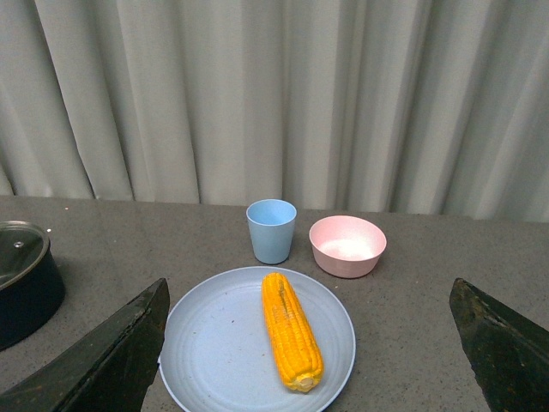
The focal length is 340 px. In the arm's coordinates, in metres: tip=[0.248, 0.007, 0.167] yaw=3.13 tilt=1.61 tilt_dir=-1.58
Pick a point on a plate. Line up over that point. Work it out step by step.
Plate: pixel (214, 351)
Spot straight below the gripper: below the image
Offset right in the image ≈ -0.085 m
Offset up in the image ≈ 0.203 m
Image right, in the arm's axes = (cos(yaw), sin(yaw)) = (cos(3.13), sin(3.13)) = (-1.000, 0.012)
Image up, in the arm's axes = (-sin(yaw), cos(yaw)) = (-0.012, -1.000)
Move = offset right * image right + offset up * image up = -0.085 * (-1.000, 0.012) + 0.203 * (-0.012, -1.000) = (0.083, -0.204) m
New position = tip + move = (0.248, 0.007) + (0.083, -0.204) = (0.331, -0.197) m
Distance to move = sqrt(0.083^2 + (-0.204)^2) = 0.220 m
Already lined up (within 0.02 m)? 0.220 >= 0.02, so no
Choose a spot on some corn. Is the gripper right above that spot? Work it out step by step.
Corn: pixel (292, 330)
Spot straight below the gripper: below the image
Offset right in the image ≈ 0.006 m
Offset up in the image ≈ 0.191 m
Image right, in the arm's axes = (cos(yaw), sin(yaw)) = (cos(3.13), sin(3.13)) = (-1.000, 0.012)
Image up, in the arm's axes = (-sin(yaw), cos(yaw)) = (-0.012, -1.000)
Move = offset right * image right + offset up * image up = 0.006 * (-1.000, 0.012) + 0.191 * (-0.012, -1.000) = (-0.008, -0.191) m
New position = tip + move = (0.248, 0.007) + (-0.008, -0.191) = (0.240, -0.184) m
Distance to move = sqrt((-0.008)^2 + (-0.191)^2) = 0.191 m
Lined up (within 0.02 m)? 0.191 >= 0.02, so no
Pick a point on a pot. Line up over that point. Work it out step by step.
Pot: pixel (25, 292)
Spot straight below the gripper: below the image
Offset right in the image ≈ -0.314 m
Offset up in the image ≈ 0.234 m
Image right, in the arm's axes = (cos(yaw), sin(yaw)) = (cos(3.13), sin(3.13)) = (-1.000, 0.012)
Image up, in the arm's axes = (-sin(yaw), cos(yaw)) = (-0.012, -1.000)
Move = offset right * image right + offset up * image up = -0.314 * (-1.000, 0.012) + 0.234 * (-0.012, -1.000) = (0.311, -0.238) m
New position = tip + move = (0.248, 0.007) + (0.311, -0.238) = (0.559, -0.231) m
Distance to move = sqrt(0.311^2 + (-0.238)^2) = 0.392 m
Already lined up (within 0.02 m)? 0.392 >= 0.02, so no
